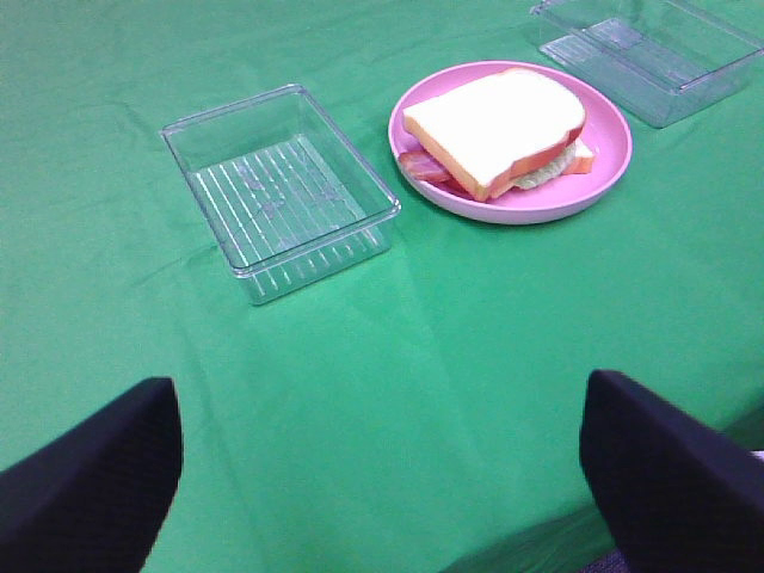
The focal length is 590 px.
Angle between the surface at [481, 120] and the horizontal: 2°
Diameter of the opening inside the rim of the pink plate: 193 millimeters
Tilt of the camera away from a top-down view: 38°
